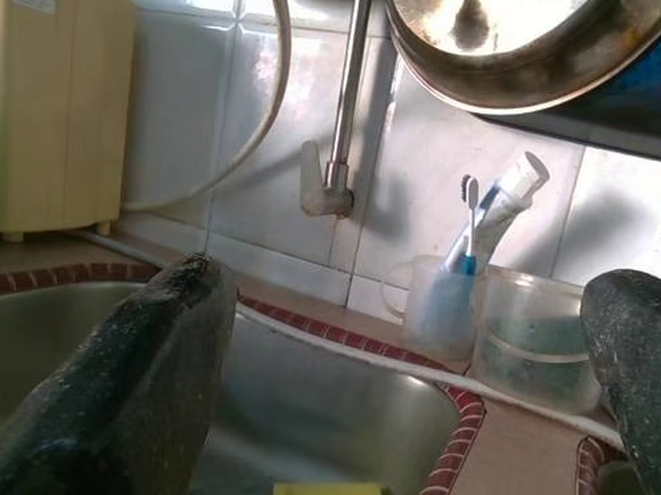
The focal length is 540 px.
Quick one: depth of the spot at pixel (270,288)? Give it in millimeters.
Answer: About 601 millimeters.
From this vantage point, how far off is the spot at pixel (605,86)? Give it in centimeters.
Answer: About 41.0 centimeters.
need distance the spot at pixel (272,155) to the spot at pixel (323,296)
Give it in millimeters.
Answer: About 168 millimeters.
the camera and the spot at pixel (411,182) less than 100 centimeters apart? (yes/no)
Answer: Yes.
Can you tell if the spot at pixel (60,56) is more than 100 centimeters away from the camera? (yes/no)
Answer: No.
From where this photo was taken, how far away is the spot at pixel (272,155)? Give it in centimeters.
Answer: About 61.0 centimeters.
